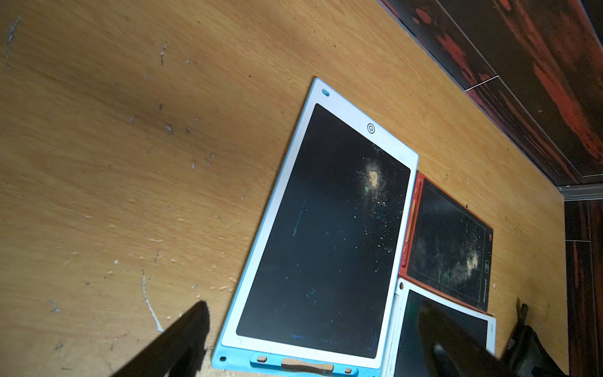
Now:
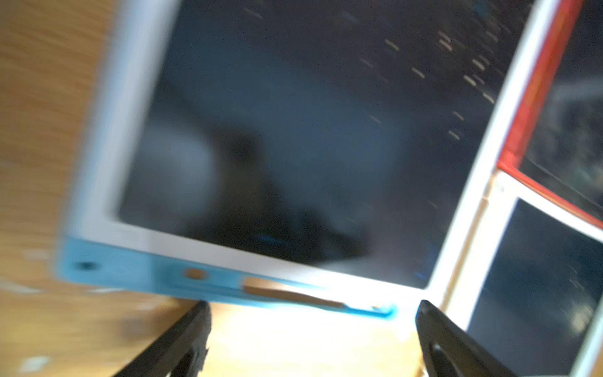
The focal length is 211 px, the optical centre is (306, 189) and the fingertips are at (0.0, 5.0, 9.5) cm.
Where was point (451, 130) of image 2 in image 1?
[373, 268]
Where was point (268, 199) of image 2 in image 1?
[296, 315]
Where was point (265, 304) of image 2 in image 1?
[291, 373]
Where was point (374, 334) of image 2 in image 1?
out of view
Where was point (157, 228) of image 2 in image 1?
[251, 336]
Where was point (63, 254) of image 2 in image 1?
[216, 354]
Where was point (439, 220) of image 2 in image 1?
[375, 315]
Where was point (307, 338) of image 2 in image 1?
out of view
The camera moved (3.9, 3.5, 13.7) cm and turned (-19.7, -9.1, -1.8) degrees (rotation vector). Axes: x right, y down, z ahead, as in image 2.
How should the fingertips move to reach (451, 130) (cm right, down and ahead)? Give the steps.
Match in image 1: (373, 268)
Lens distortion: small, but non-square pixels can throw off triangulation
Depth by eye ≈ 11.8 cm
Right of the camera ≈ 8.0 cm
Down from the camera ≈ -3.1 cm
From the fingertips = (right, down, depth) - fingertips = (8.0, -3.1, 11.8) - (0.0, 5.0, 9.5) = (8.0, -8.1, 2.3) cm
Would closing now pinch that exact spot? no
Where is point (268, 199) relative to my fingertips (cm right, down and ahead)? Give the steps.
Match in image 1: (296, 315)
Lens distortion: small
Without the rotation = (296, 315) rotated by (19.7, 9.1, 1.8) degrees = (327, 231)
Disparity in x = 327 - 268 = 59 px
Pixels from centre = 327 - 306 = 21 px
Depth = (focal length × move right - pixels from centre × move ahead) / disparity = (211 × 3.9 - 21 × 13.7) / 59 = (822.9 - 287.7) / 59 = 535.2 / 59 = 9.1 cm
Right of the camera = (x - centre x) × depth / focal length = (268 - 306) × 9.1 / 211 = -1.6 cm
Down from the camera = (y - centre y) × depth / focal length = (199 - 189) × 9.1 / 211 = 0.4 cm
From the fingertips = (right, down, depth) - fingertips = (-1.6, 0.4, 9.1) - (0.0, 5.0, 9.5) = (-1.6, -4.6, -0.4) cm
Would closing now pinch that exact spot? no
